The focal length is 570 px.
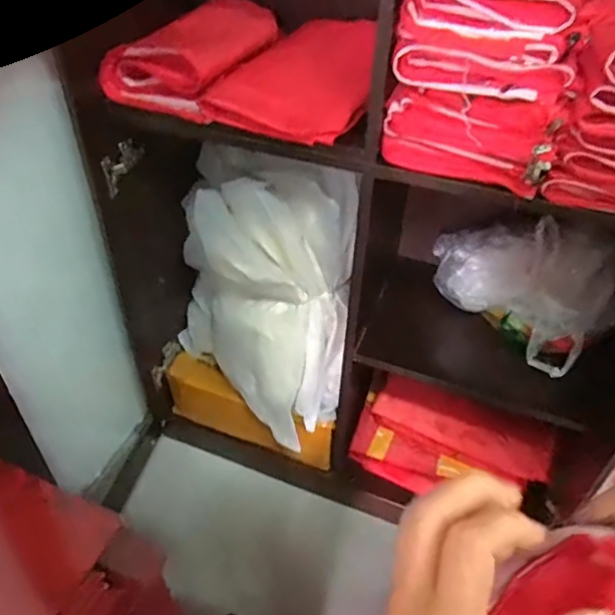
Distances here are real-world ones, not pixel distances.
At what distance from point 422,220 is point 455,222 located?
0.209 feet

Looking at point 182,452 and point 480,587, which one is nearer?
point 480,587

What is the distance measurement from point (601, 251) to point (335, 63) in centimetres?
50.0

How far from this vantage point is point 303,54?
0.825 m

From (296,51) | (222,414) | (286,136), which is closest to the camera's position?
(286,136)

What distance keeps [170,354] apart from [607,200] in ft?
2.831

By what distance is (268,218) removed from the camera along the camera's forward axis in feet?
2.868

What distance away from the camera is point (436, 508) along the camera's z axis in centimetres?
22.6

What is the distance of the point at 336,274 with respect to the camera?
932 mm

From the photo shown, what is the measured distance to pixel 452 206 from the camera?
103.8cm

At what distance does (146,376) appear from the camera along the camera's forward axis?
1.138 metres

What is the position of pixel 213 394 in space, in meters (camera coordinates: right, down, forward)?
(-0.191, 0.177, 1.153)

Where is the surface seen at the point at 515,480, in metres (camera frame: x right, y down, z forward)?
(0.385, 0.320, 1.069)

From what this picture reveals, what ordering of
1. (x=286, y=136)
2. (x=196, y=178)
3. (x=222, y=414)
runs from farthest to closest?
1. (x=222, y=414)
2. (x=196, y=178)
3. (x=286, y=136)

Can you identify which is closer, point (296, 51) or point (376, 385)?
point (296, 51)

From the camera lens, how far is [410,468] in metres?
1.114

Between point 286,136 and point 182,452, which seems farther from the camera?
point 182,452

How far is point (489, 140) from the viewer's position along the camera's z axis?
630 millimetres

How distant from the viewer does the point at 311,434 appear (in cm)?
107.5

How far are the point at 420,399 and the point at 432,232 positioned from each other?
32.5 cm

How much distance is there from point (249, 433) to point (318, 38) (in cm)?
76.4

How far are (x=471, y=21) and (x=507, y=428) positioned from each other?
746mm

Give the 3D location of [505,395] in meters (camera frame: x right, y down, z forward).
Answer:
(0.381, 0.170, 1.110)
